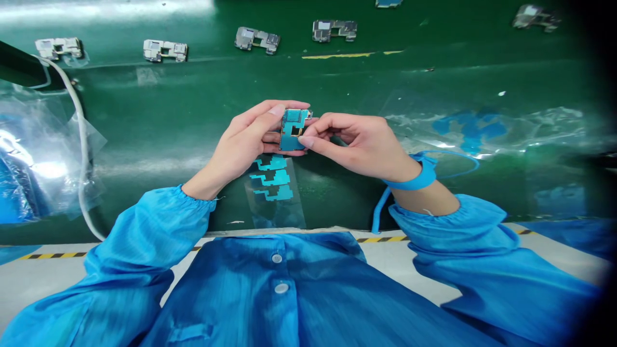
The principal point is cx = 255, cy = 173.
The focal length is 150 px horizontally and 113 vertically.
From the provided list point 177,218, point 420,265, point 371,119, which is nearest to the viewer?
point 371,119

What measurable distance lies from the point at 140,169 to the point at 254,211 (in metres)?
0.222

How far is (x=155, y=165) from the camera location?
0.259m

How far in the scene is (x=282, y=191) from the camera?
0.263 metres

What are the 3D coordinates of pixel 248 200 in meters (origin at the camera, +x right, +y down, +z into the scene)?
(-0.013, 0.064, 0.266)

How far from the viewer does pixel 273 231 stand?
0.898ft

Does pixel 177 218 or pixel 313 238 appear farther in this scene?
pixel 313 238

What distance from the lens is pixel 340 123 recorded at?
17.0 cm

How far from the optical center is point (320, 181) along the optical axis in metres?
0.261

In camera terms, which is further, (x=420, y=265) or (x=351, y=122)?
(x=420, y=265)

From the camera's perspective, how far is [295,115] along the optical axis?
186 mm

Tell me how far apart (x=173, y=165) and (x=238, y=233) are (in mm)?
197

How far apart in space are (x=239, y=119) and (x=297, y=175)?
15.4 centimetres

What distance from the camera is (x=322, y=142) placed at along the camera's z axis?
0.594ft

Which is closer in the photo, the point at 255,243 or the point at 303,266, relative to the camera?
the point at 303,266

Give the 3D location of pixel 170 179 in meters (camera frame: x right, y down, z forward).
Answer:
(-0.149, 0.015, 0.261)

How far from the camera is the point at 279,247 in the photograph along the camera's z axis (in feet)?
1.061

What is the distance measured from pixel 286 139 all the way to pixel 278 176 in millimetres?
90

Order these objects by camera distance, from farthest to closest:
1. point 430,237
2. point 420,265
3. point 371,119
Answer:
1. point 420,265
2. point 430,237
3. point 371,119

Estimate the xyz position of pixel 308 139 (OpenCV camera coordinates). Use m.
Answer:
(0.066, -0.056, 0.189)

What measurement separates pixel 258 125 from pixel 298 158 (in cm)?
12.7

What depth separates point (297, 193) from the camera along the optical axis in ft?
0.865

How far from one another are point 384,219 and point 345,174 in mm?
129
